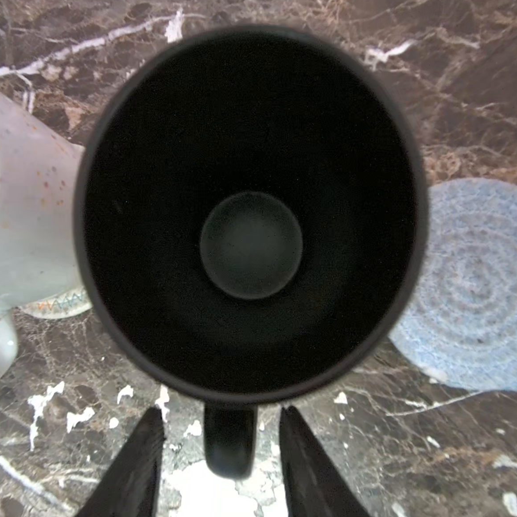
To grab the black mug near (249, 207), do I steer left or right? Relative to my fingers, the black mug near (249, 207) is on my right.
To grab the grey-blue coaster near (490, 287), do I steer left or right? Relative to my fingers, the grey-blue coaster near (490, 287) is on my right.
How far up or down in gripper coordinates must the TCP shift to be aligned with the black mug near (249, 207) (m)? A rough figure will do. In gripper coordinates, the vertical correction needed to align with the black mug near (249, 207) is 0.03 m up.
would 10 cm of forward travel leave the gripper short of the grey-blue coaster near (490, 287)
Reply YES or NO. NO.
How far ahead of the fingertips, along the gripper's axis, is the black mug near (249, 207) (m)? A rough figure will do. To be level with the black mug near (249, 207), the gripper must still advance 0.10 m.
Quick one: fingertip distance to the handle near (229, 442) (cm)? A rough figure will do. The separation between the fingertips and the handle near (229, 442) measures 1 cm.
